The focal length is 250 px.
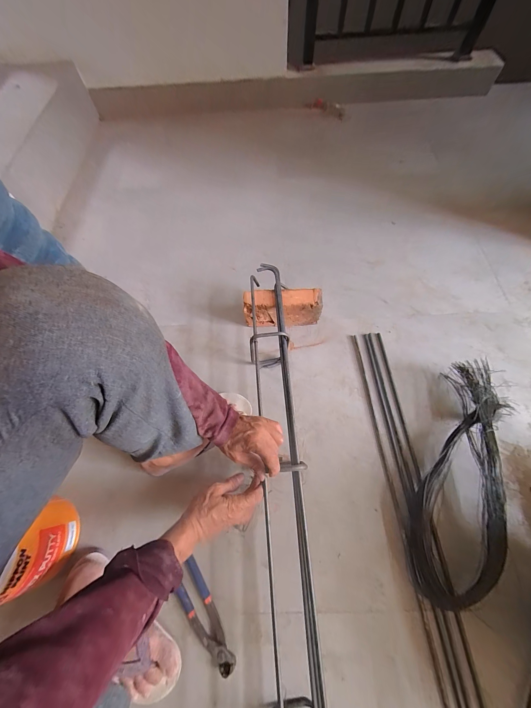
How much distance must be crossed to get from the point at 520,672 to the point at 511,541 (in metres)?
0.182

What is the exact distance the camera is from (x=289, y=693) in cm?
41.0

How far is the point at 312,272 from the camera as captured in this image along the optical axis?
0.763m

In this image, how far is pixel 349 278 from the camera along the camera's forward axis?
0.761 m

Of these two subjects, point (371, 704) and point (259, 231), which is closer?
point (371, 704)

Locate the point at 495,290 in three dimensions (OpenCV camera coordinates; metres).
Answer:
(0.659, -0.181, 0.730)

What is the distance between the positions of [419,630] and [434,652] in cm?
2.8

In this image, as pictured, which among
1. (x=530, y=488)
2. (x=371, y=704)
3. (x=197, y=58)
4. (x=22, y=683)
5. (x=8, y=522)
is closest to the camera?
(x=22, y=683)

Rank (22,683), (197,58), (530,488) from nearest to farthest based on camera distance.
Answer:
(22,683) < (530,488) < (197,58)

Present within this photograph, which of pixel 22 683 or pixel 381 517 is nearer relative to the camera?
pixel 22 683

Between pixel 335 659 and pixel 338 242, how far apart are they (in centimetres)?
98.5

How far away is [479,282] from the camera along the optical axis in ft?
2.448

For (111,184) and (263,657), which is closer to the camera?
(263,657)

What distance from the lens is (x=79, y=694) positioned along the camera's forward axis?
21.3cm

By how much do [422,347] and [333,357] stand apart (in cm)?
23.7

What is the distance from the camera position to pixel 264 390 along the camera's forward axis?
2.050ft

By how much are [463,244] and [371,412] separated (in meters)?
0.691

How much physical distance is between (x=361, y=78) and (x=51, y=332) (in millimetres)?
1864

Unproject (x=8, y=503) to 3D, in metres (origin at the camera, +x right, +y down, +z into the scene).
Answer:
(-0.248, 0.144, 0.246)

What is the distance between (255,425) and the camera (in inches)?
16.89

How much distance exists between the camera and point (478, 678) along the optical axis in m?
0.410

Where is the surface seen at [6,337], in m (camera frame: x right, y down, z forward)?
(-0.148, -0.009, 0.145)

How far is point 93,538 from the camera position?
0.509 metres
